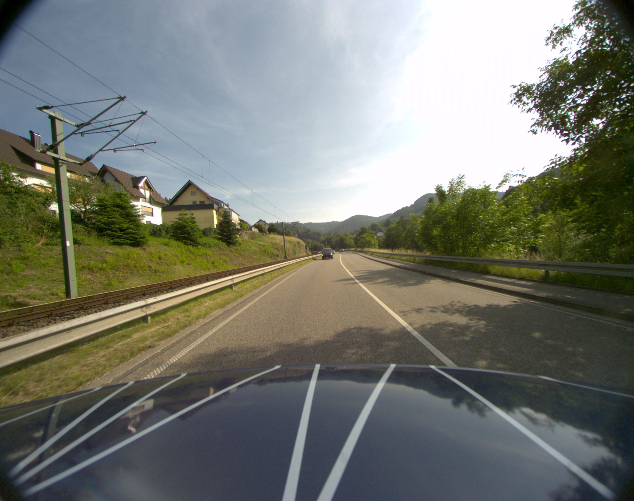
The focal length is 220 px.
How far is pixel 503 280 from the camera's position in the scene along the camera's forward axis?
916 cm

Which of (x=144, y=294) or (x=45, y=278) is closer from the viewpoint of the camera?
(x=144, y=294)

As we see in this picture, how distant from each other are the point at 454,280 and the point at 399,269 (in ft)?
24.0

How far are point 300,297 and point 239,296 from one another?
2238 mm

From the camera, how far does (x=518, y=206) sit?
45.1 feet

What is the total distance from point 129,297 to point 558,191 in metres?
14.9

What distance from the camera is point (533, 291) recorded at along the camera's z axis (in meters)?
7.15

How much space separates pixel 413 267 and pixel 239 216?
187ft

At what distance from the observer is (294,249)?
56.7 metres

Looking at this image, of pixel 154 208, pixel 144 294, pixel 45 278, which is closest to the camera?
pixel 144 294

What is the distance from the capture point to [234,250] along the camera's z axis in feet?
109

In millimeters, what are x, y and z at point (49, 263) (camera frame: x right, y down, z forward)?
(-13820, 554, 11463)

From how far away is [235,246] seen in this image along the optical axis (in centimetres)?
3527

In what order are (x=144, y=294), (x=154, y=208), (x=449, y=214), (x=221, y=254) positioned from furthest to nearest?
(x=154, y=208)
(x=221, y=254)
(x=449, y=214)
(x=144, y=294)

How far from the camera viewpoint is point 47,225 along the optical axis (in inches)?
510

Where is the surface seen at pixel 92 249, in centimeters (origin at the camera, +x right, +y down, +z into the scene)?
(-1475, -23, 1451)

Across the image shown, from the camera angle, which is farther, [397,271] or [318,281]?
[397,271]

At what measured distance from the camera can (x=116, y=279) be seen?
13.3m

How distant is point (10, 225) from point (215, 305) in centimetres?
1370

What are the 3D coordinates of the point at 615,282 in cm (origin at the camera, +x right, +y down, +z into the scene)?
(818, 81, 613)

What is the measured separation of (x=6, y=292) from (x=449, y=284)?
18300 millimetres

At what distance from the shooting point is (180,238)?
81.0ft

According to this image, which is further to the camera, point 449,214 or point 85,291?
point 449,214
